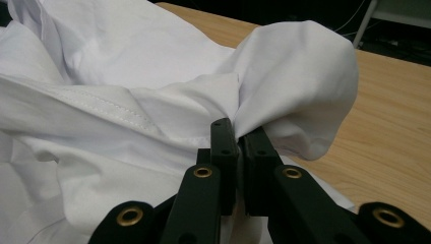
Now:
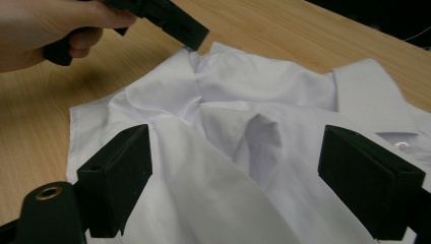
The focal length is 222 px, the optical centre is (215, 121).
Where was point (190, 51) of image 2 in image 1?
moved
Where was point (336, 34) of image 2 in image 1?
[244, 37]
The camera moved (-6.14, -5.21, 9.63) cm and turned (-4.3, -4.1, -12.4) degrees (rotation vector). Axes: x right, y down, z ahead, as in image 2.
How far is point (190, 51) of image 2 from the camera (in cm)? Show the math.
In image 1: it moved, so can't triangulate
Depth ≈ 20.3 cm
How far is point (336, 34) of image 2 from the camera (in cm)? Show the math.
In image 1: (244, 37)
Lens distortion: small
Without the rotation = (244, 37) rotated by (4.3, 4.1, 12.4) degrees = (282, 26)
Shift in x = 282 - 336 = -54 px
Pixels from centre = 282 - 215 = 67 px
Depth = (focal length · move right - pixels from centre · move ahead) / shift = (222 · (-6.14) - 67 · 9.63) / (-54) = (-1363.08 - 645.21) / (-54) = -2008.29 / (-54) = 37.2 cm
